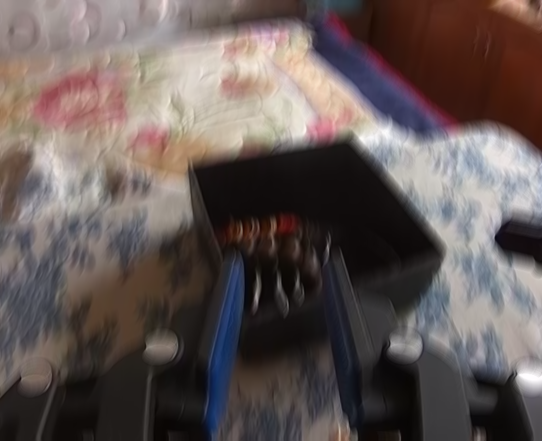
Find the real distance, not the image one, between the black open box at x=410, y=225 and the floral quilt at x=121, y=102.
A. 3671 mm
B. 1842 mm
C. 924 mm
C. 924 mm
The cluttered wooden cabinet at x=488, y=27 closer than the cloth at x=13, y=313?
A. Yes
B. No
B. No
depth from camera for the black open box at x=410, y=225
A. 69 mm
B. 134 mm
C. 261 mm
C. 261 mm
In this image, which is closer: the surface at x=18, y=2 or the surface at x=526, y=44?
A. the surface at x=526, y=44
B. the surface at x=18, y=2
A. the surface at x=526, y=44
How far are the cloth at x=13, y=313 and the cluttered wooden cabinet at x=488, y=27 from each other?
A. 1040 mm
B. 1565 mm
B. 1565 mm
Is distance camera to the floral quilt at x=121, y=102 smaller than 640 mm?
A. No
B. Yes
A. No
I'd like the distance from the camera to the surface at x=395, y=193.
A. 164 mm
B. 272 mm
B. 272 mm
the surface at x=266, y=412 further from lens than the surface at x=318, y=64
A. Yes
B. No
B. No
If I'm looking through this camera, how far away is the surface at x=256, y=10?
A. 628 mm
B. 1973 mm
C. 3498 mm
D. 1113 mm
B. 1973 mm
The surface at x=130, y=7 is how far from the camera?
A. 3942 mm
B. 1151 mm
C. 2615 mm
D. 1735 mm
D. 1735 mm
